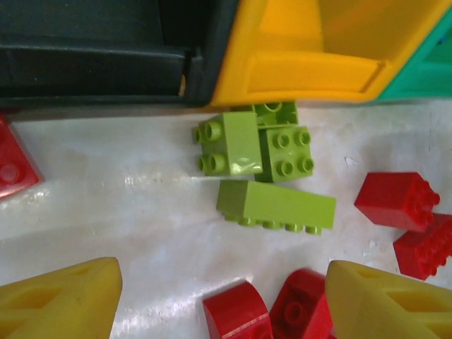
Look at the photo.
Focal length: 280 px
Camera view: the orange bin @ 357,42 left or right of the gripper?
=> Right, I think.
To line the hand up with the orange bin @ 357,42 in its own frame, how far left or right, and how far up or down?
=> Move 8.7 centimetres to the right and 6.9 centimetres up.
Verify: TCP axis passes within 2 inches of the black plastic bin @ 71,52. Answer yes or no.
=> no
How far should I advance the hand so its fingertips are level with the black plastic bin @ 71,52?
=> About 3.2 centimetres.
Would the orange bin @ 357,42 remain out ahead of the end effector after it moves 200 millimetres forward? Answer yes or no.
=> no
